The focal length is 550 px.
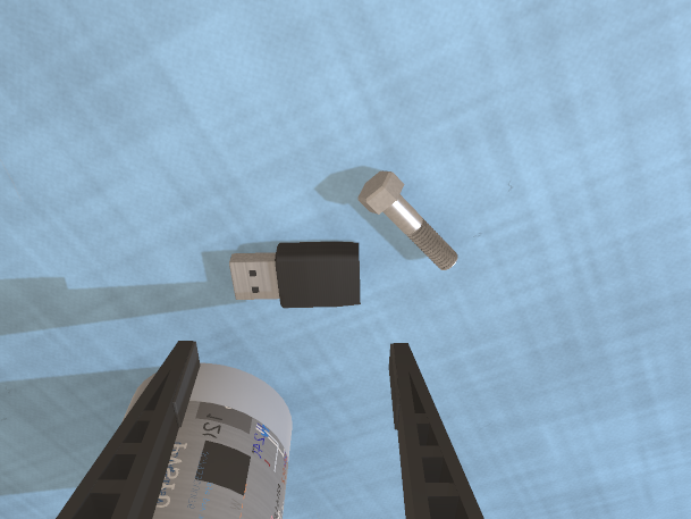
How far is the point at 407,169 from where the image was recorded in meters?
0.132

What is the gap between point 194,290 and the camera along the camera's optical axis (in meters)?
0.152

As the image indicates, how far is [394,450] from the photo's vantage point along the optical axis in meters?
0.190

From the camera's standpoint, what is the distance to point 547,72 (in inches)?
4.67

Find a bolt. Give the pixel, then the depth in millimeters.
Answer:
(405, 217), 130 millimeters

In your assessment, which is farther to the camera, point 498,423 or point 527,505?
point 527,505

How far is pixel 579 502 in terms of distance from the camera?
20.5 cm

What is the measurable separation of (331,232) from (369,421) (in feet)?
0.240

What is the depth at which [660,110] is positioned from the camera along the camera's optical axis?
12.3 centimetres

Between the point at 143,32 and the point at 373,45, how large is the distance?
0.048 meters

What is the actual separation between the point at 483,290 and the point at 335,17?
0.263 feet

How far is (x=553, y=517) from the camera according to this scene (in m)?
0.211

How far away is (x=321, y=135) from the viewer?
0.417ft

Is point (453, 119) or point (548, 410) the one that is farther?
point (548, 410)

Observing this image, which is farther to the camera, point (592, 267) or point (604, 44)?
point (592, 267)

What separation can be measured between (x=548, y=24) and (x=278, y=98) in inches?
2.31

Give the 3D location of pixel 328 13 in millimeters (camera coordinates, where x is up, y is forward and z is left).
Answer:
(50, 112, 3)

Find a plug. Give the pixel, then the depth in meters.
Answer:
(300,274), 0.139 meters

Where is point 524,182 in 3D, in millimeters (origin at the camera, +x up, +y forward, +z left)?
(19, 133, -43)
